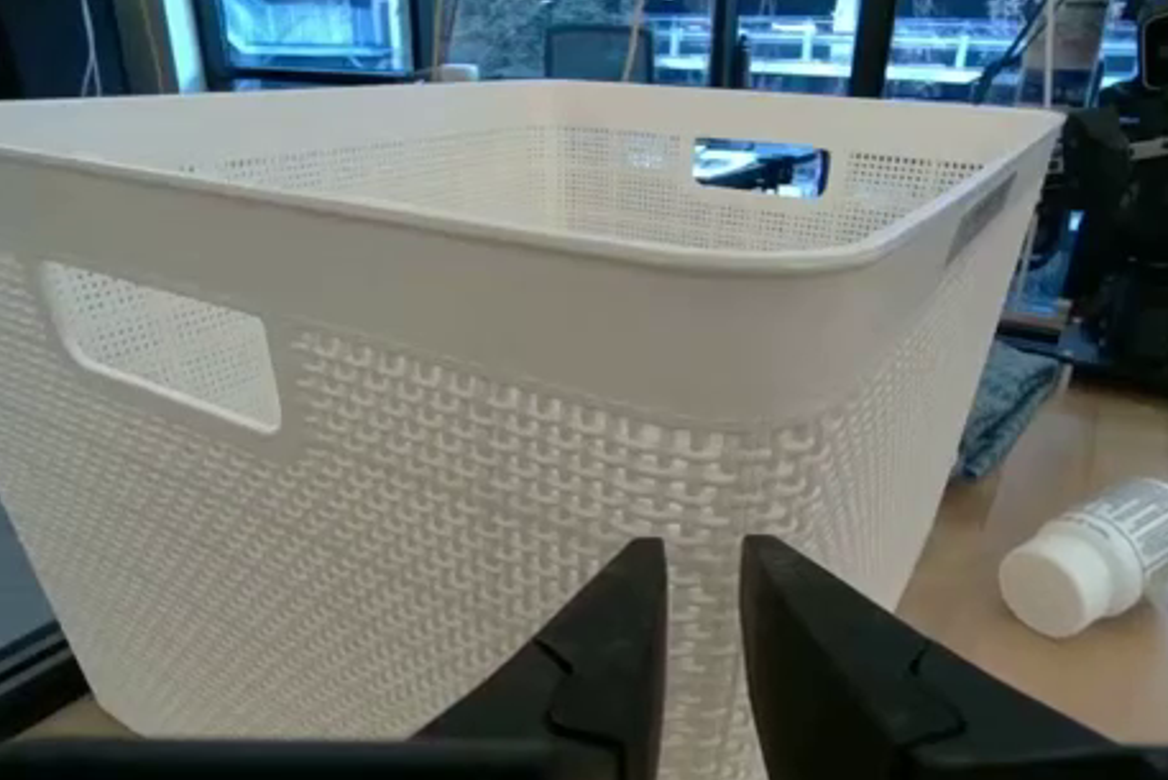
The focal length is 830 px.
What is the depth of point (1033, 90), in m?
1.086
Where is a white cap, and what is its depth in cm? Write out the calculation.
Position in the image: (1054, 569)
Opposite edges: (1012, 612), (1100, 556)
Apparent size = √((1100 - 1012)² + (612 - 556)²) = 104 px
Actual size ≈ 4.7 cm
Distance = focal length · actual size / apparent size = 830 · 4.7 / 104 = 37.5 cm
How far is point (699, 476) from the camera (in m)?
0.124
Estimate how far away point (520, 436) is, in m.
0.136
